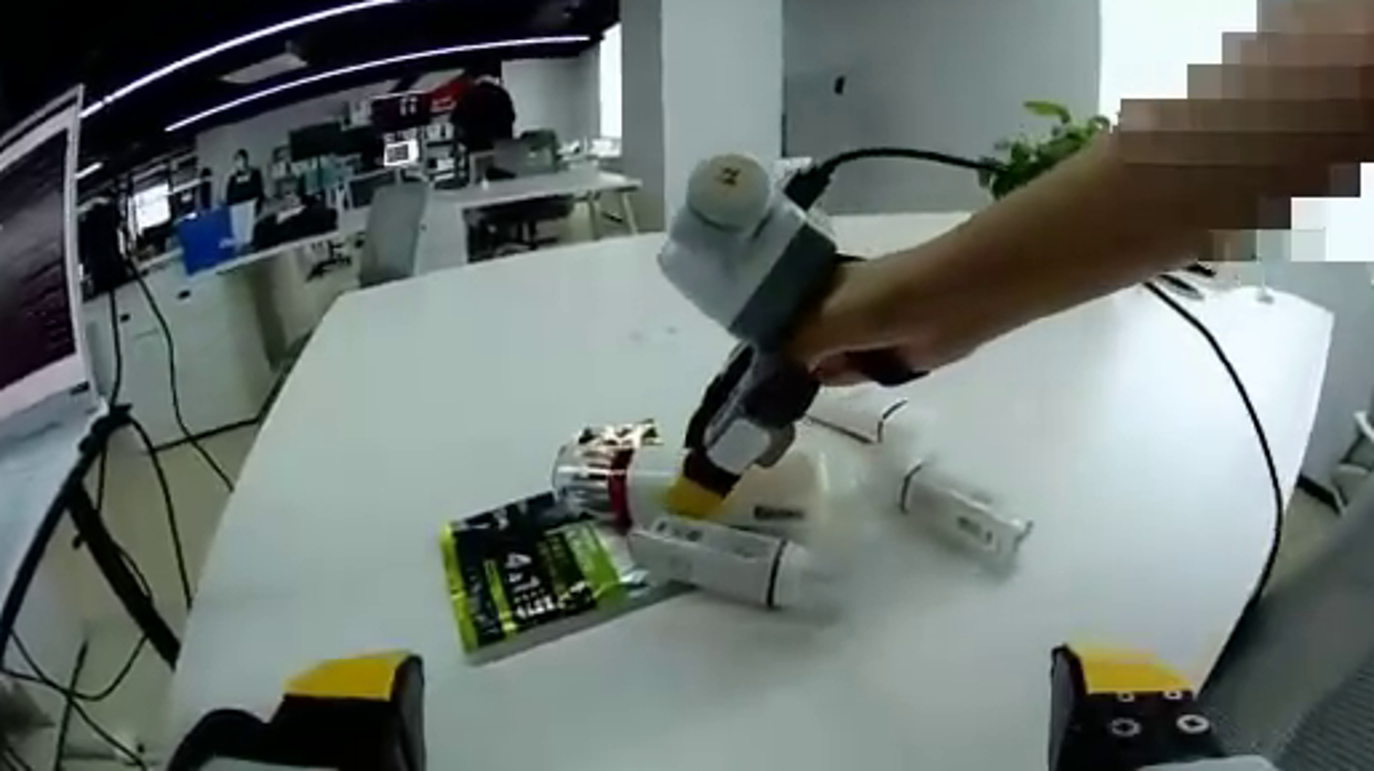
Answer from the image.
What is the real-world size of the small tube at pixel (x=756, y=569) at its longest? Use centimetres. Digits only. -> 11.3
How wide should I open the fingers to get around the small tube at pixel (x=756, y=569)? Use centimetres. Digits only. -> 3.6
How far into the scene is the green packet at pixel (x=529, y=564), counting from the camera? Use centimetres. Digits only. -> 30.6
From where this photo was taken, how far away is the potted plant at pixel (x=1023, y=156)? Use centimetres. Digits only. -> 95.0
